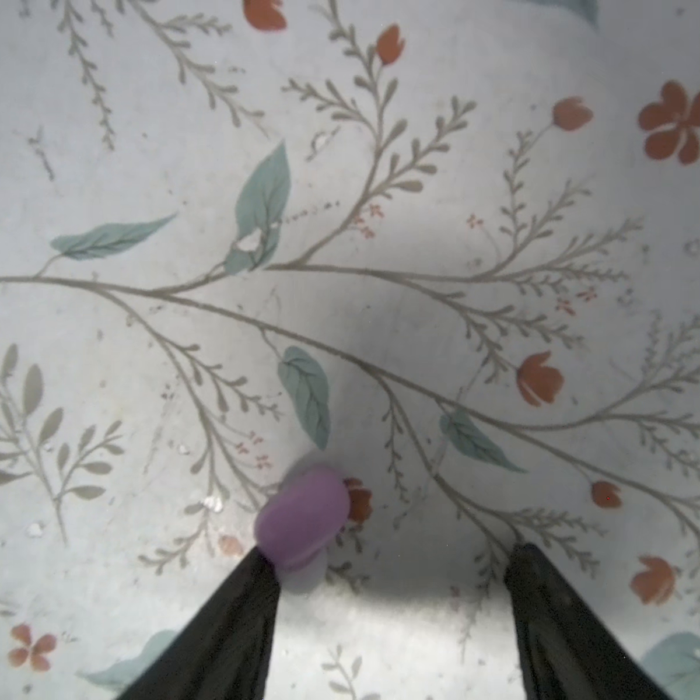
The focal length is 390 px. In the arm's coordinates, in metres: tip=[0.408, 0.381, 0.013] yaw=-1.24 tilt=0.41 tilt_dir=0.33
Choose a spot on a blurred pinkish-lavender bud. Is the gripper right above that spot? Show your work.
Blurred pinkish-lavender bud: pixel (303, 517)
Spot straight below the gripper: (404, 567)
Offset right in the image ≈ -0.022 m
Offset up in the image ≈ 0.015 m
Image right, in the arm's axes = (cos(yaw), sin(yaw)) = (cos(-1.24), sin(-1.24)) = (0.325, -0.946)
Image up, in the arm's axes = (-sin(yaw), cos(yaw)) = (0.946, 0.325)
Move = offset right × image right + offset up × image up = -0.022 × (0.325, -0.946) + 0.015 × (0.946, 0.325) = (0.007, 0.026) m
Target = tip + move = (0.408, 0.381) + (0.007, 0.026) = (0.415, 0.407) m
Length of the move = √(0.007² + 0.026²) = 0.027 m
Lined up (within 0.02 m)? 0.027 ≥ 0.02, so no
